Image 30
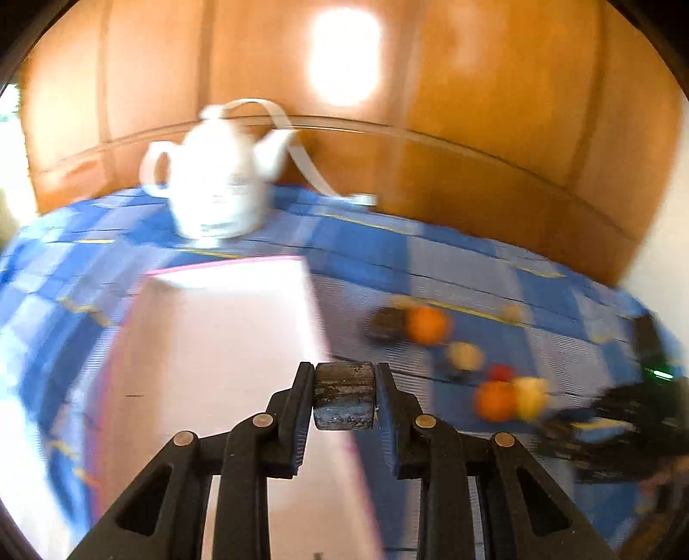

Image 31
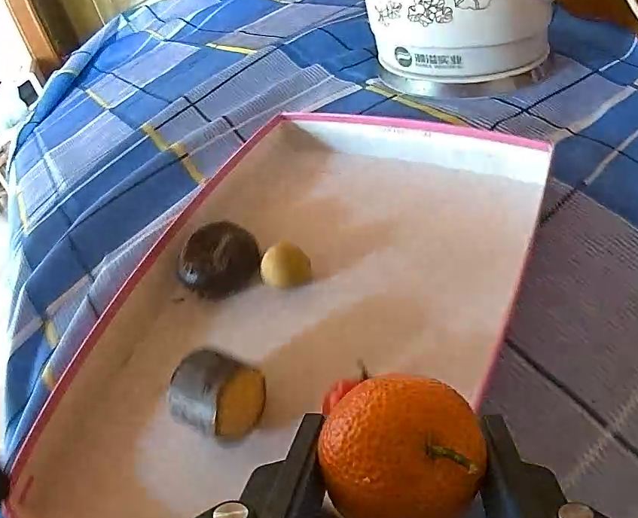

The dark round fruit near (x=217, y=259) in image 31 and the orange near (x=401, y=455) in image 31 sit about 17.4 cm from each other.
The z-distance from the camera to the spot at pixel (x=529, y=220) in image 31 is 22.4 cm.
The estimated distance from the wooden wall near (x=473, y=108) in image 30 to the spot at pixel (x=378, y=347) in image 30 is 42.7 cm.
